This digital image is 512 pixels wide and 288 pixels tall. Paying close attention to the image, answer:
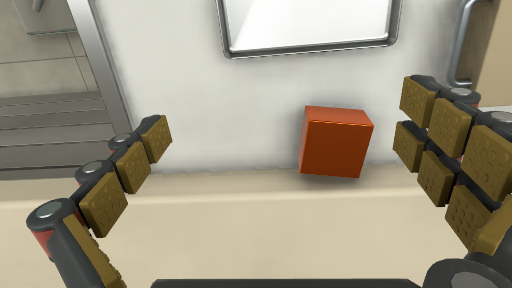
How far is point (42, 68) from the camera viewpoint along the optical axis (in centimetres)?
128.1

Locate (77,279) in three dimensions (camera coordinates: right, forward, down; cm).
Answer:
(-4.9, 7.9, 3.7)

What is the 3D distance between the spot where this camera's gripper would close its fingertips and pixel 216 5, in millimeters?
212

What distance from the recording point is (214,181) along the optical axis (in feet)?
1.382

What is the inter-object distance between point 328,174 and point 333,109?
8.7 centimetres

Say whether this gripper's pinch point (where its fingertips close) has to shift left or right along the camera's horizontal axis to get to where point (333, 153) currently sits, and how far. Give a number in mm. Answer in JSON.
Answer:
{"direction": "right", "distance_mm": 86}

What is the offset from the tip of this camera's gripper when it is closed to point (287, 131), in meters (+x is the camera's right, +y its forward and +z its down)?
(0.032, 0.243, -0.004)

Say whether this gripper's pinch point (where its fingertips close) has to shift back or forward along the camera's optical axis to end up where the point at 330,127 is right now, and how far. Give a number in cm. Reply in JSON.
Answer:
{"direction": "forward", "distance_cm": 18.1}

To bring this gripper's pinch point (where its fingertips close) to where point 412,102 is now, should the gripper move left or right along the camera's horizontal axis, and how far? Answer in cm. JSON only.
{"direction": "right", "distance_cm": 6.4}

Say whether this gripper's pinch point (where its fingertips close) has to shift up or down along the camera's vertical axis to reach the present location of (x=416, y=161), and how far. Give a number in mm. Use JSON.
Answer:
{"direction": "down", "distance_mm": 22}

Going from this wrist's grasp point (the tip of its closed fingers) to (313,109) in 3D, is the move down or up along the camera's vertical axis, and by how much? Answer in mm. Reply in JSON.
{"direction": "up", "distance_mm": 32}

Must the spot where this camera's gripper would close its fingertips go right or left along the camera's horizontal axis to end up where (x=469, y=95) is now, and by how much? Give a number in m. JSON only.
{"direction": "right", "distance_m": 0.075}

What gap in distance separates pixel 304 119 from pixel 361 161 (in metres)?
0.091

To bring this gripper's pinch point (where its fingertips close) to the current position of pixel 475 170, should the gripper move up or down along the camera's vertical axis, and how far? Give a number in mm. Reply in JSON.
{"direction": "down", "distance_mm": 23}

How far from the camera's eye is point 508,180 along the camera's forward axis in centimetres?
8.6

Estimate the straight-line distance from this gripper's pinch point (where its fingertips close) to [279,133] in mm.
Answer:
247

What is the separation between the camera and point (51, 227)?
9.5cm

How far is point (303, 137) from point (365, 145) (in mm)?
77

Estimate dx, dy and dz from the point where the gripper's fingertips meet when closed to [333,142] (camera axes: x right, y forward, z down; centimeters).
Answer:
(8.4, 19.1, 1.2)

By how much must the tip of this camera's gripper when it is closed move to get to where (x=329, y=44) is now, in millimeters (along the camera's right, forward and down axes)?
(75, 178, -107)
